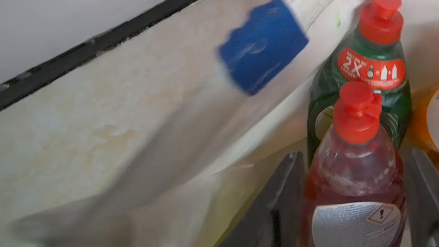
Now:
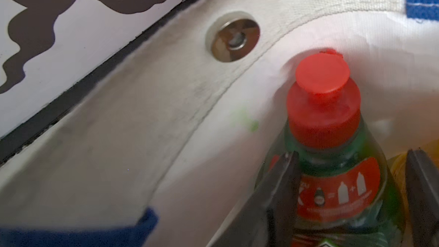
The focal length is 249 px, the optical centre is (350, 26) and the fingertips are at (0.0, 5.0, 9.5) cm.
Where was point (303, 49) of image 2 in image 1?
out of view
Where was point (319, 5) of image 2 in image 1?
out of view
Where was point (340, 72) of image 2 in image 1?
[397, 2]
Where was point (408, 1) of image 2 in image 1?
out of view
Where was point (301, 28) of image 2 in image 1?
out of view
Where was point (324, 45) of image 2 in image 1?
out of view
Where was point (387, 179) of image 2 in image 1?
[406, 82]
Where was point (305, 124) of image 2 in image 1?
[371, 25]
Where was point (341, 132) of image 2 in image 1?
[389, 36]
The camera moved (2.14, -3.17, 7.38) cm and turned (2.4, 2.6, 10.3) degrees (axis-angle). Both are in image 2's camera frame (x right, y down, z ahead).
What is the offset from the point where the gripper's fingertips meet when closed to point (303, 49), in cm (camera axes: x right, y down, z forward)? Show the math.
In image 1: out of view, so can't triangulate
Estimated depth ≈ 10.0 cm
Right of the camera = (x - centre x) * depth / focal length = (303 - 350) * 10.0 / 249 = -1.9 cm
Down from the camera = (y - centre y) * depth / focal length = (49 - 26) * 10.0 / 249 = 0.9 cm
From the fingertips = (right, down, depth) - fingertips = (-1.9, 0.9, 10.0) - (0.0, 5.0, 9.5) = (-1.9, -4.1, 0.5) cm
Between the fingers? no
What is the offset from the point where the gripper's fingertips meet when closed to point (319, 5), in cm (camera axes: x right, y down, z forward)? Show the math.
In image 1: out of view, so can't triangulate
Estimated depth ≈ 9.1 cm
Right of the camera = (x - centre x) * depth / focal length = (319 - 350) * 9.1 / 249 = -1.1 cm
Down from the camera = (y - centre y) * depth / focal length = (5 - 26) * 9.1 / 249 = -0.8 cm
From the fingertips = (right, down, depth) - fingertips = (-1.1, -0.8, 9.1) - (0.0, 5.0, 9.5) = (-1.1, -5.8, -0.4) cm
Between the fingers? no
